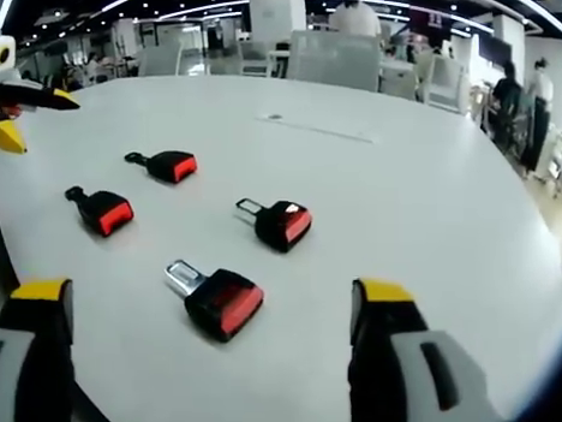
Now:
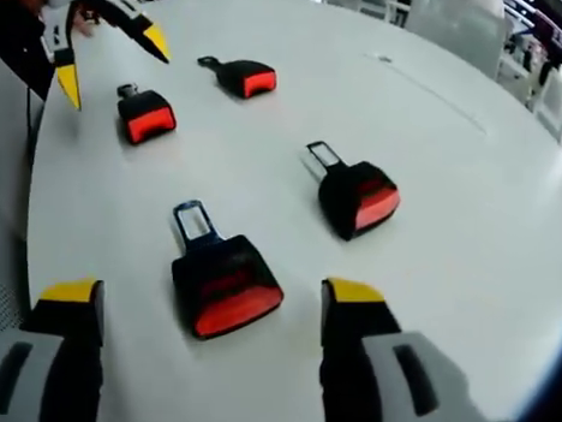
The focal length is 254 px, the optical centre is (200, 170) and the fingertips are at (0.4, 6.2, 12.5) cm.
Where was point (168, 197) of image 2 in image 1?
[153, 267]
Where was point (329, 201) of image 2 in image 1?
[264, 234]
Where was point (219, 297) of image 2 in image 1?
[226, 304]
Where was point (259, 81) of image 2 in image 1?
[185, 166]
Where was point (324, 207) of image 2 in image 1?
[262, 238]
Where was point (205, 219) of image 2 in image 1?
[191, 269]
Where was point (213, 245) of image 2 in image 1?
[206, 280]
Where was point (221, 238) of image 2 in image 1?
[207, 276]
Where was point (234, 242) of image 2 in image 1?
[218, 273]
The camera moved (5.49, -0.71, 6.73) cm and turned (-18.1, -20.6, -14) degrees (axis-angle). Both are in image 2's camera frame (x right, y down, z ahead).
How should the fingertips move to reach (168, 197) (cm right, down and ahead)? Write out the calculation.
Same point in image 1: (153, 267)
Lens distortion: too large to triangulate
Depth ~ 19.3 cm
Right of the camera = (x - centre x) * depth / focal length = (168 - 200) * 19.3 / 254 = -2.4 cm
Down from the camera = (y - centre y) * depth / focal length = (197 - 170) * 19.3 / 254 = 2.1 cm
Offset = (right, down, depth) - fingertips = (-2.4, 2.1, 19.3) - (0.4, 6.2, 12.5) = (-2.8, -4.1, 6.8) cm
If I closed now, would that point be between the fingertips? no
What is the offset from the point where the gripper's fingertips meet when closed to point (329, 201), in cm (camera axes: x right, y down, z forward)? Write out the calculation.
Same point in image 1: (264, 234)
Lens distortion: too large to triangulate
Depth ~ 15.5 cm
Right of the camera ~ 8.7 cm
Down from the camera ~ 2.1 cm
Offset = (right, down, depth) - fingertips = (8.7, 2.1, 15.5) - (0.4, 6.2, 12.5) = (8.3, -4.1, 3.0) cm
If I closed now, would that point be between the fingertips? no
